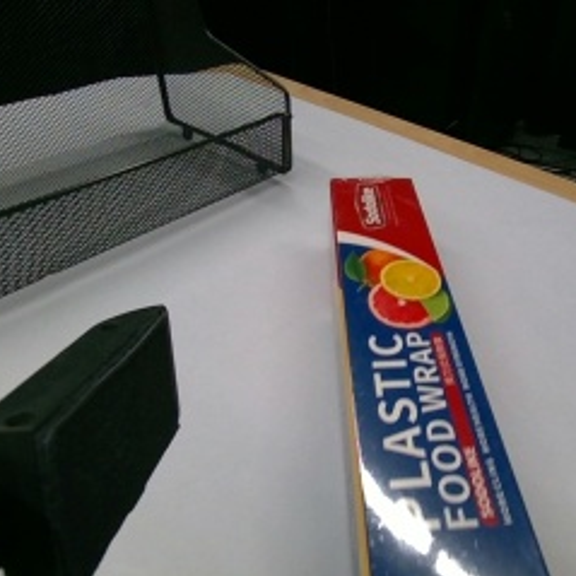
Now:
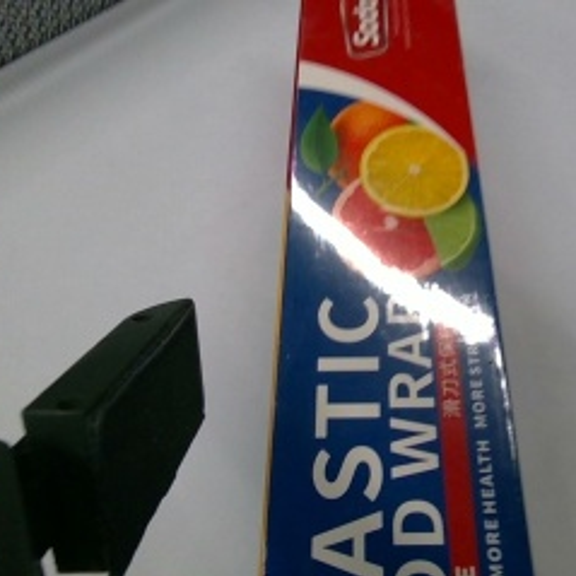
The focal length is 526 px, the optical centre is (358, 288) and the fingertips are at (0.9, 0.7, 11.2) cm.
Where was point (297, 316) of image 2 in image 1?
[357, 343]
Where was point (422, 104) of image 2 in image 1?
[410, 250]
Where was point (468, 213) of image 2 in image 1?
[443, 297]
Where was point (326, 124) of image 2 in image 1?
[357, 258]
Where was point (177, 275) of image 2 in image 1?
[246, 364]
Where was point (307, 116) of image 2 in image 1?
[345, 255]
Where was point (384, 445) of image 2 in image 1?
[415, 398]
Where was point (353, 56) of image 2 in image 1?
[367, 228]
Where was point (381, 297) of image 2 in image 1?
[402, 334]
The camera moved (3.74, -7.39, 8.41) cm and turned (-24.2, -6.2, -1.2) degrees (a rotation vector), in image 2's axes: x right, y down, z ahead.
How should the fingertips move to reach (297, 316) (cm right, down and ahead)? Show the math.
In image 1: (357, 343)
Lens distortion: small
Corrected for the turn = (357, 343) rotated by (24.2, 6.2, 1.2) degrees = (418, 115)
Parallax in y = 115 - 316 = -201 px
Pixels from centre = 115 - 288 = -173 px
Depth = (focal length * move down - pixels from centre * move ahead) / parallax = (526 * (-7.39) - (-173) * 8.41) / (-201) = (-3887.14 - (-1454.93)) / (-201) = -2432.21 / (-201) = 12.1 cm
Right of the camera = (x - centre x) * depth / focal length = (297 - 358) * 12.1 / 526 = -1.4 cm
Down from the camera = (y - centre y) * depth / focal length = (316 - 288) * 12.1 / 526 = 0.6 cm
From the fingertips = (right, down, depth) - fingertips = (-1.4, 0.6, 12.1) - (0.9, 0.7, 11.2) = (-2.3, -0.1, 0.9) cm
Would the fingertips close on that exact spot? maybe
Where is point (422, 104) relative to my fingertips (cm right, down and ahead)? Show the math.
In image 1: (410, 250)
Lens distortion: small
Corrected for the turn = (410, 250) rotated by (24.2, 6.2, 1.2) degrees = (484, 3)
Parallax in y = 3 - 104 = -101 px
Pixels from centre = 3 - 288 = -285 px
Depth = (focal length * move down - pixels from centre * move ahead) / parallax = (526 * (-7.39) - (-285) * 8.41) / (-101) = (-3887.14 - (-2396.85)) / (-101) = -1490.29 / (-101) = 14.8 cm
Right of the camera = (x - centre x) * depth / focal length = (422 - 358) * 14.8 / 526 = 1.8 cm
Down from the camera = (y - centre y) * depth / focal length = (104 - 288) * 14.8 / 526 = -5.2 cm
From the fingertips = (right, down, depth) - fingertips = (1.8, -5.2, 14.8) - (0.9, 0.7, 11.2) = (0.9, -5.9, 3.6) cm
Would the fingertips close on that exact spot? no
